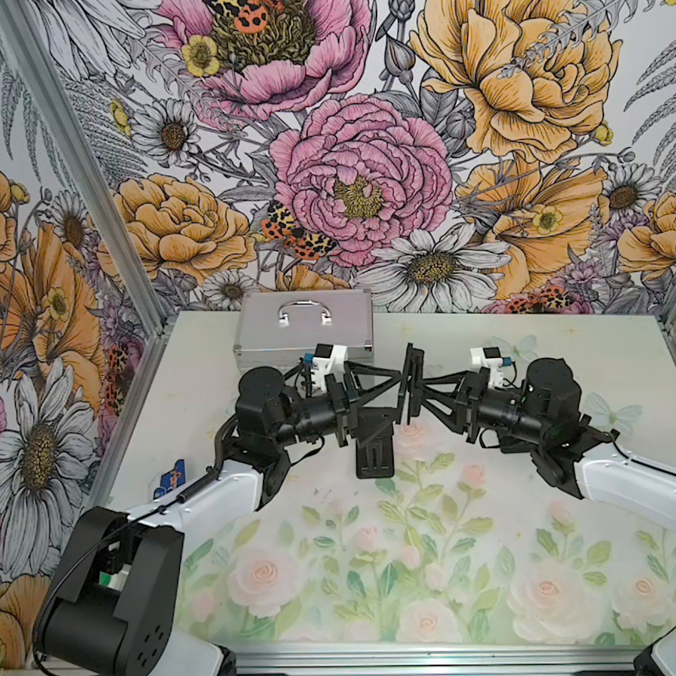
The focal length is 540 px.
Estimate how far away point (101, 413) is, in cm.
105.7
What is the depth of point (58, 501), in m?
0.916
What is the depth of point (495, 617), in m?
0.838
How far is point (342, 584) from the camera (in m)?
0.865
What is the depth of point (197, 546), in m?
0.540
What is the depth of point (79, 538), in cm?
46.9
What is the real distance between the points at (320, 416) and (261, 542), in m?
0.317
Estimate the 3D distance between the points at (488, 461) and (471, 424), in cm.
27.8
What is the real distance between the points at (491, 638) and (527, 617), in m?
0.066
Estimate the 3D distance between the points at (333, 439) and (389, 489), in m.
0.149
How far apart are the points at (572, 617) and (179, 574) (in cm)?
61.5
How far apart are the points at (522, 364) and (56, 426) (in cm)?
88.6
